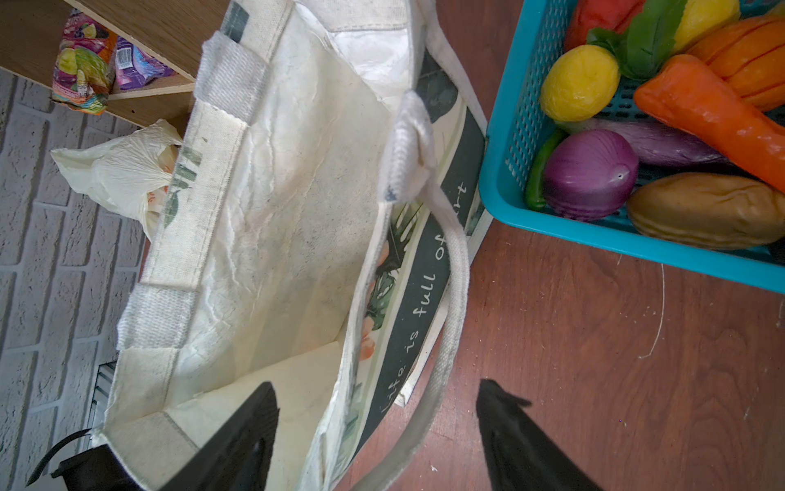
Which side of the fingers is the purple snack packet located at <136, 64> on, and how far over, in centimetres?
left by 26.4 cm
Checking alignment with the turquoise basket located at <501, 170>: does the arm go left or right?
right
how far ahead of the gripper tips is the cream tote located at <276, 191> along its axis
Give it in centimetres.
14.3 cm
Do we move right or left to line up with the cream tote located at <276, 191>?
left
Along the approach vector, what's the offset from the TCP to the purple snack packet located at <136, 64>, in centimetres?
30.1 cm
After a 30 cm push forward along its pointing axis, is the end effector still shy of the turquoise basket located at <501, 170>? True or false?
false
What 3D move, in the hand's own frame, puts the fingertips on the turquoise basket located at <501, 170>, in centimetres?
right by 10.6 cm, up by 3.3 cm, forward by 16.4 cm
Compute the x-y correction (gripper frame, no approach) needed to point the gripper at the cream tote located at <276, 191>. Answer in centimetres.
left by 7.3 cm, up by 2.3 cm
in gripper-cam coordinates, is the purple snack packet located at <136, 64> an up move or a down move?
up
